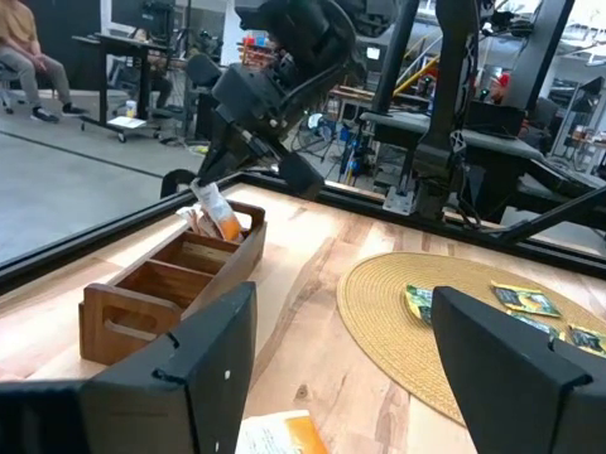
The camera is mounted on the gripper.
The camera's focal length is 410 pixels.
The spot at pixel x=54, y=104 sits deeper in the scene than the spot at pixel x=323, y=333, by 144.2 in.
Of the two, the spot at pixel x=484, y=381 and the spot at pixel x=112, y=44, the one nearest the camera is the spot at pixel x=484, y=381.
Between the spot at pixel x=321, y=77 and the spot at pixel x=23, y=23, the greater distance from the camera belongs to the spot at pixel x=23, y=23.
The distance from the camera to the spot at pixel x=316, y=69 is 15.4 in.
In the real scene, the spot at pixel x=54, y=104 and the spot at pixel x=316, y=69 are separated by 180.8 in, point to point.
